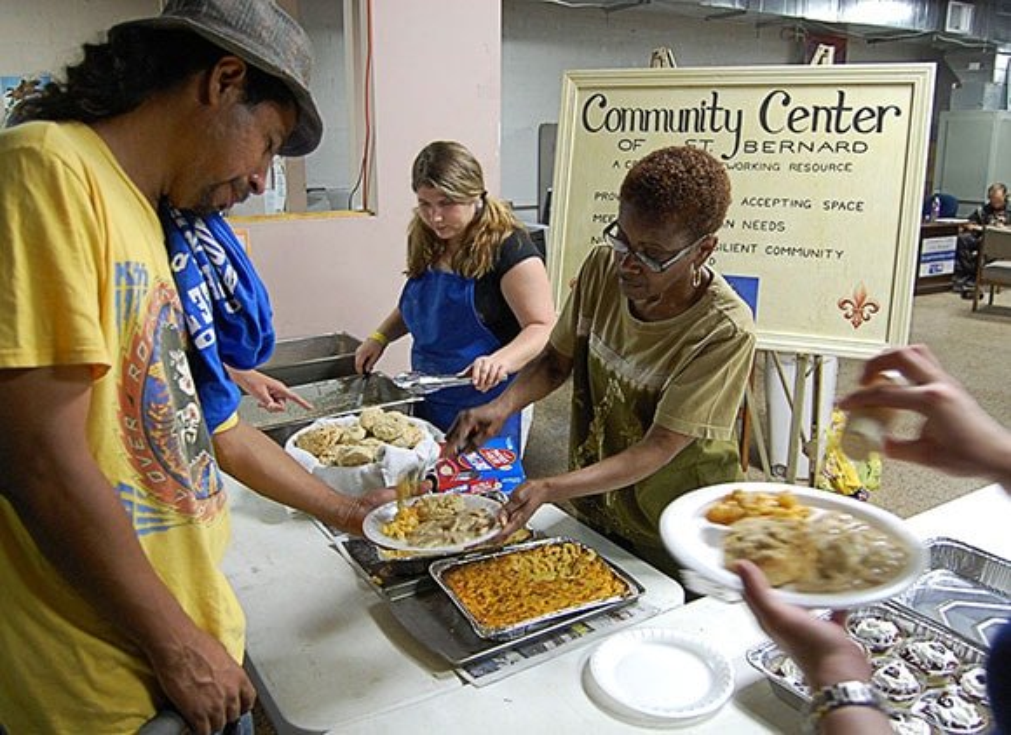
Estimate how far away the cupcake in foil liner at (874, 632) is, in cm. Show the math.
Opposite edges: (850, 631), (900, 631)
Real size ~ 7.7 cm
Size in pixels = 900 - 850 = 50 px
Focal length ~ 810 px
Distance from the camera = focal length * real size / size in pixels = 810 * 7.7 / 50 = 124.7 cm
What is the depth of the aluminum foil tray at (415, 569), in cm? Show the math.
Opposite edges: (334, 543), (542, 537)
Real size ~ 37.2 cm
Size in pixels = sqrt((542 - 334)**2 + (543 - 537)**2) = 208 px
Distance from the camera = focal length * real size / size in pixels = 810 * 37.2 / 208 = 144.9 cm
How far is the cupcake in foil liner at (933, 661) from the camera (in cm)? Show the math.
Opposite edges: (907, 642), (956, 672)
Real size ~ 8.5 cm
Size in pixels = sqrt((956 - 907)**2 + (672 - 642)**2) = 57 px
Distance from the camera = focal length * real size / size in pixels = 810 * 8.5 / 57 = 120.8 cm
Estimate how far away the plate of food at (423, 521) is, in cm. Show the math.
Opposite edges: (362, 524), (501, 524)
Real size ~ 25.1 cm
Size in pixels = 501 - 362 = 139 px
Distance from the camera = focal length * real size / size in pixels = 810 * 25.1 / 139 = 146.3 cm
